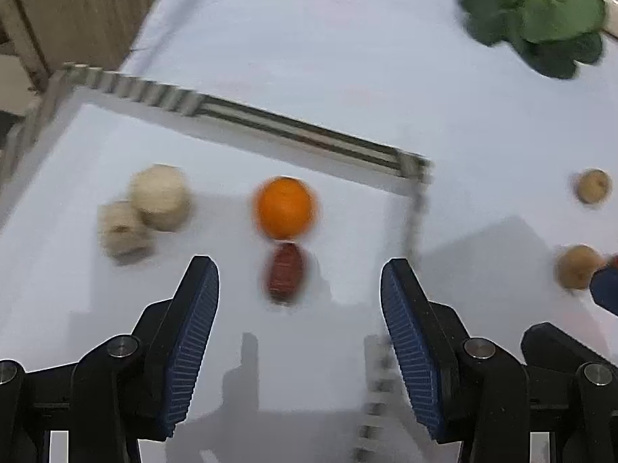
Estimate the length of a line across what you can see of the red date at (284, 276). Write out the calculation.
True size ≈ 3.1 cm
Edge pixels: (280, 304), (290, 242)
Size in the image = √((290 − 280)² + (304 − 242)²) = 63 px
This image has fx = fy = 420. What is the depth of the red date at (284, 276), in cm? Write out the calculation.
Distance = focal length × true size / size in the image = 420 × 3.1 / 63 = 20.7 cm
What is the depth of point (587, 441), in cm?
4.8
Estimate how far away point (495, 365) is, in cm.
7.0
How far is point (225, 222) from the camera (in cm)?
22.0
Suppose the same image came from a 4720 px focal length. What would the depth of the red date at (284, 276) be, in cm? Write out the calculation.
Distance = focal length × true size / size in the image = 4720 × 3.1 / 63 = 232.3 cm
